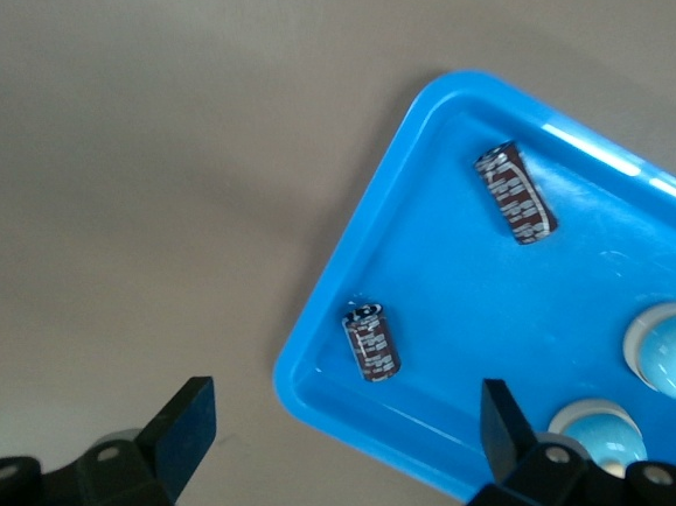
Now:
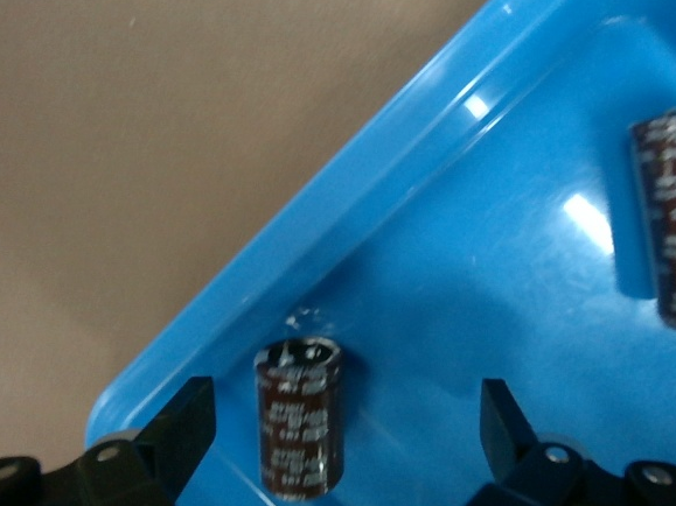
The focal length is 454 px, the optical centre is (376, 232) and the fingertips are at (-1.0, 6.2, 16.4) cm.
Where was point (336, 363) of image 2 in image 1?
[380, 311]
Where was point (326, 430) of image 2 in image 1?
[386, 342]
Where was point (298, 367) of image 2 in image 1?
[364, 318]
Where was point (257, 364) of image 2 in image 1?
[344, 323]
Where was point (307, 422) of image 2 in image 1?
[376, 341]
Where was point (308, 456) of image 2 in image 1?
[382, 356]
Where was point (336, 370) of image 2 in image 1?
[381, 314]
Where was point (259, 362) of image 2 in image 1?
[345, 322]
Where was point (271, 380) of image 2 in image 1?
[354, 327]
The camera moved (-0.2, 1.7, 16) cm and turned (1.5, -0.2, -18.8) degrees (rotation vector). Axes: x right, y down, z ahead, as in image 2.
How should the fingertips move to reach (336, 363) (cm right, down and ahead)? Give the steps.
Match in image 1: (380, 311)
Lens distortion: small
Corrected for the turn = (380, 311) rotated by (-1.5, 0.2, 18.8) degrees = (354, 320)
Parallax in y = 320 − 363 = -43 px
Pixels from centre = 320 − 232 = 88 px
Depth = (focal length × move down − pixels from centre × move ahead) / parallax = (454 × 1.7 − 88 × 16) / (-43) = (771.8 − 1408) / (-43) = -636.2 / (-43) = 14.8 cm
Right of the camera = (x − centre x) × depth / focal length = (336 − 376) × 14.8 / 454 = -1.3 cm
Down from the camera = (y − centre y) × depth / focal length = (363 − 232) × 14.8 / 454 = 4.3 cm
From the fingertips = (right, down, depth) − fingertips = (-1.3, 4.3, 14.8) − (-1.0, 6.2, 16.4) = (-0.3, -1.9, -1.6) cm
If I closed now, would that point be between the fingertips? no
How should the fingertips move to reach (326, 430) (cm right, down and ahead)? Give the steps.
Match in image 1: (386, 342)
Lens distortion: small
Corrected for the turn = (386, 342) rotated by (-1.5, 0.2, 18.8) degrees = (349, 352)
Parallax in y = 352 − 430 = -78 px
Pixels from centre = 352 − 232 = 120 px
Depth = (focal length × move down − pixels from centre × move ahead) / parallax = (454 × 1.7 − 120 × 16) / (-78) = (771.8 − 1920) / (-78) = -1148.2 / (-78) = 14.7 cm
Right of the camera = (x − centre x) × depth / focal length = (326 − 376) × 14.7 / 454 = -1.6 cm
Down from the camera = (y − centre y) × depth / focal length = (430 − 232) × 14.7 / 454 = 6.4 cm
From the fingertips = (right, down, depth) − fingertips = (-1.6, 6.4, 14.7) − (-1.0, 6.2, 16.4) = (-0.6, 0.2, -1.7) cm
If I closed now, would that point be between the fingertips? yes
